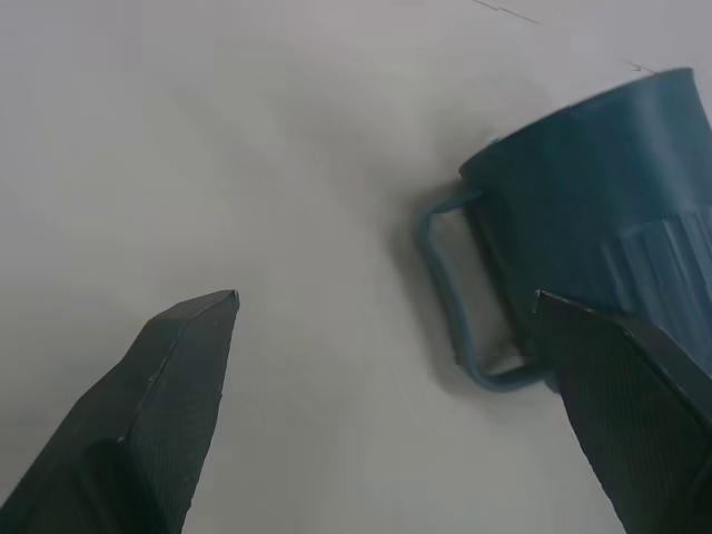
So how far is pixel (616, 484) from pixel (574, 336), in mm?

26 mm.

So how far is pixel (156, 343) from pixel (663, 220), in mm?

143 mm.

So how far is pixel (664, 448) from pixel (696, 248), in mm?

97 mm.

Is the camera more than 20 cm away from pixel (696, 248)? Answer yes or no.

No.

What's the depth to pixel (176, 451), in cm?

6.7 cm.

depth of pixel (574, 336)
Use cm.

8.4 cm.

